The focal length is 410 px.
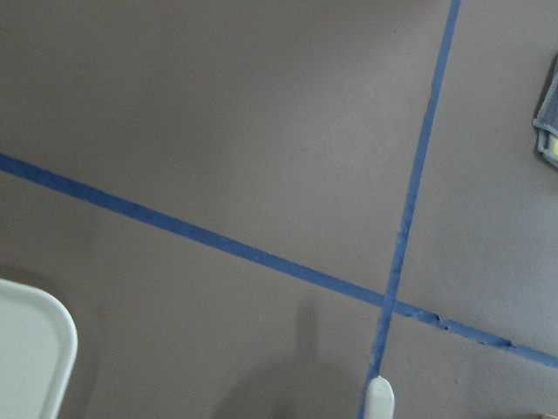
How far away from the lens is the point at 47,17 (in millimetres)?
267

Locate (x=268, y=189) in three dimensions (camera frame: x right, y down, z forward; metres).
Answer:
(-0.008, -0.016, 0.302)

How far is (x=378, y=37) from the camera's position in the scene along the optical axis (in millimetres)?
351

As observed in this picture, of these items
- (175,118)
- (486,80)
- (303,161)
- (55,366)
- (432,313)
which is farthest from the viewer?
(486,80)

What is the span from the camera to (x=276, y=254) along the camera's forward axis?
0.298 m

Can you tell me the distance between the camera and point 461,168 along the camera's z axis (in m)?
0.363

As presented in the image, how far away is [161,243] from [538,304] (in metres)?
0.339

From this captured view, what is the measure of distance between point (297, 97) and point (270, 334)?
0.181 m

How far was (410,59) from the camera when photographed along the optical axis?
359mm

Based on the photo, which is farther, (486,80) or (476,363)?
(486,80)

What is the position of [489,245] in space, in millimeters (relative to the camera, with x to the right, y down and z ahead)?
(188, 30, 363)

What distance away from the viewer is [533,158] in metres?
0.393

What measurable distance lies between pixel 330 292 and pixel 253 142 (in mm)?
127

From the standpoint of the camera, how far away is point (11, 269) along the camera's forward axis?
244mm

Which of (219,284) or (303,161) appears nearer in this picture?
(219,284)

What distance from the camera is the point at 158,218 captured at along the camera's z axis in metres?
0.275

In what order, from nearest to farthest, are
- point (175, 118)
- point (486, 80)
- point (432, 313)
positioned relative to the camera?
1. point (175, 118)
2. point (432, 313)
3. point (486, 80)

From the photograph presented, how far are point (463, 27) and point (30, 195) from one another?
39.1cm

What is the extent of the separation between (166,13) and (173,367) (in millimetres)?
248

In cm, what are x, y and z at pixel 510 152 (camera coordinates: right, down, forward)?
(21.9, -5.6, 38.4)

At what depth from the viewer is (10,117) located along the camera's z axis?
253 millimetres

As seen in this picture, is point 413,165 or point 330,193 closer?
point 330,193

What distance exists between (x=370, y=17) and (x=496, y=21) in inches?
5.76
